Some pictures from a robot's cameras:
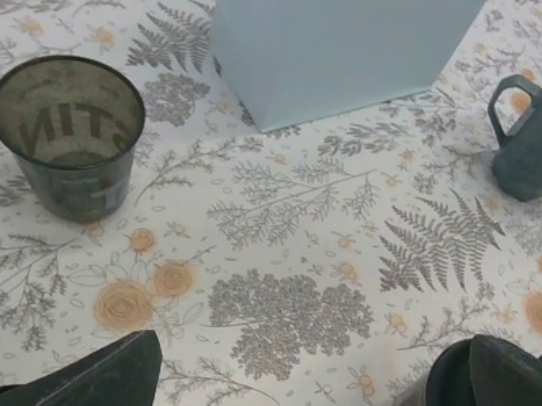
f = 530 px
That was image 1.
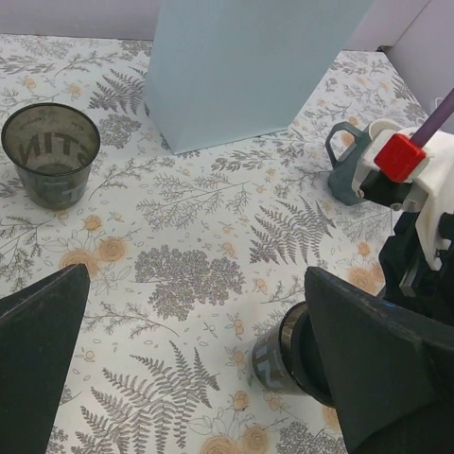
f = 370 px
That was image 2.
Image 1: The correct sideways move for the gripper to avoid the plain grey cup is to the right.
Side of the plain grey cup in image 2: left.
